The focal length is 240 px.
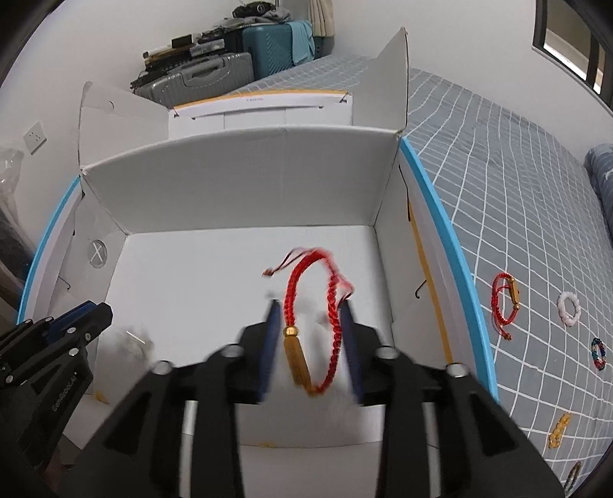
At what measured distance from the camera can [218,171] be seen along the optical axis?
189 mm

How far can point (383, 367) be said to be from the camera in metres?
0.07

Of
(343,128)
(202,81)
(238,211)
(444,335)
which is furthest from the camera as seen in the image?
(202,81)

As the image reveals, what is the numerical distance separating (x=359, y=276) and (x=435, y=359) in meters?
0.12

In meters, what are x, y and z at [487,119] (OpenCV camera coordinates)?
(0.650, -0.483, 0.593)

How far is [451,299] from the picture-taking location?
0.10 metres

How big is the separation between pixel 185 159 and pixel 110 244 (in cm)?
16.5

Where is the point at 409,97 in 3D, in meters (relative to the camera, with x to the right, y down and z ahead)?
(0.332, -0.522, 0.637)

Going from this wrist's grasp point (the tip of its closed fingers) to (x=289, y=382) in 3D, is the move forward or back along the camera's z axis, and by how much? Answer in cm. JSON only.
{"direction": "forward", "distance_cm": 4.2}

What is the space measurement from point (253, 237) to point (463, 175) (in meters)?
0.39

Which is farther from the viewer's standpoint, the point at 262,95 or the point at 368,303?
the point at 262,95

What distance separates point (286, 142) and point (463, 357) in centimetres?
18.6

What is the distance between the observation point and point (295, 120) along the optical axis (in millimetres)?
358

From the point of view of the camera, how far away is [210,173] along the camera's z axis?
191 millimetres

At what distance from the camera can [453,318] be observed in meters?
0.10

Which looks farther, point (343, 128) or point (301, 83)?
point (301, 83)

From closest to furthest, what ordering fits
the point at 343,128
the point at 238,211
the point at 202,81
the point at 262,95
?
the point at 343,128 < the point at 238,211 < the point at 262,95 < the point at 202,81

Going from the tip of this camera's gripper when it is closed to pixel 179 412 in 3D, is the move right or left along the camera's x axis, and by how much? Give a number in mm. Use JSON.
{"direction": "left", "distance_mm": 45}

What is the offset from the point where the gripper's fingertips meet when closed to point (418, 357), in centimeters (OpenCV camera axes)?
(7.4, 4.0, 1.4)

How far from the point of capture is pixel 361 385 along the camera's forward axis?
6.6 cm

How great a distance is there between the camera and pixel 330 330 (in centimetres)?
19.6

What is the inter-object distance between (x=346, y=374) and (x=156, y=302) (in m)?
0.20

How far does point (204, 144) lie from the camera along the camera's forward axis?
0.17 metres

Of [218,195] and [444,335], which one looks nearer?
[444,335]

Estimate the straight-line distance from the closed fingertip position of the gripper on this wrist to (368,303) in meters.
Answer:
0.10

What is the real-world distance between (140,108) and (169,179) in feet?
0.69

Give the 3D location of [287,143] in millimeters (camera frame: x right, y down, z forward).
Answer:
(-20, -84, 173)
